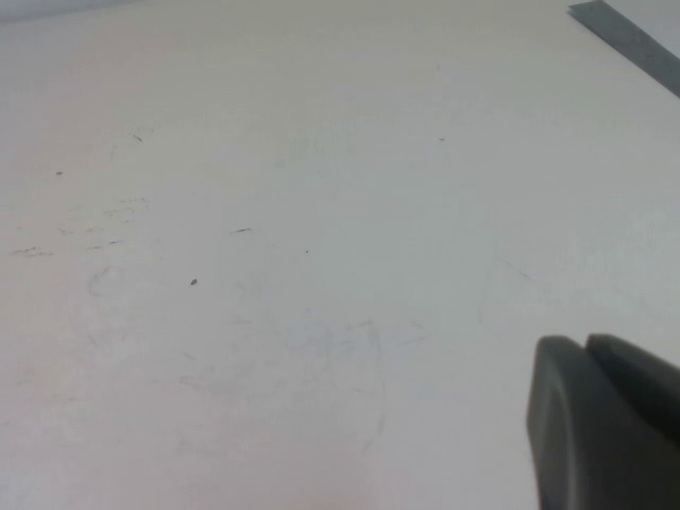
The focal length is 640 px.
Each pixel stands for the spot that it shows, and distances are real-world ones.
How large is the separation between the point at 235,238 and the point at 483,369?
0.165 m

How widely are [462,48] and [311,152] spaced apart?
6.91 inches

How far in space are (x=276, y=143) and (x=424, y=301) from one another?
0.586ft

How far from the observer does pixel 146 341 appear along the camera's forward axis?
0.327m

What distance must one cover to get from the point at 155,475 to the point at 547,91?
0.360 meters

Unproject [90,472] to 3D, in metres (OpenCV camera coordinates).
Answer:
(-0.105, 0.087, 0.277)

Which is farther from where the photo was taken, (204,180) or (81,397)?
(204,180)

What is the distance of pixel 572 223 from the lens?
356 mm

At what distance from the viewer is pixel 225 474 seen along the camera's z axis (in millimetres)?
270

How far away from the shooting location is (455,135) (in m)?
0.432

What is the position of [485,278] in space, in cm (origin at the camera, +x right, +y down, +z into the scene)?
(7.6, 0.5, 33.3)

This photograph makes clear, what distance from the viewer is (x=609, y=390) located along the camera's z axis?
94 millimetres

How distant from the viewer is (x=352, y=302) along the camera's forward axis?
0.332 meters

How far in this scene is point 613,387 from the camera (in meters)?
0.095

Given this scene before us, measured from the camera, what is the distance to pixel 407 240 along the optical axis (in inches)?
14.24

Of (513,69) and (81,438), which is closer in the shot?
(81,438)

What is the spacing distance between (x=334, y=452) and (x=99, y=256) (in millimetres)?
192

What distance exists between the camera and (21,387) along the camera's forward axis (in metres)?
0.315

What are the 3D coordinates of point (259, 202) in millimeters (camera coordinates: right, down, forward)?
(-49, -41, 400)

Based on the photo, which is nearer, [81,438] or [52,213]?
[81,438]

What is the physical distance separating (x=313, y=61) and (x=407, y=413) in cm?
34.5
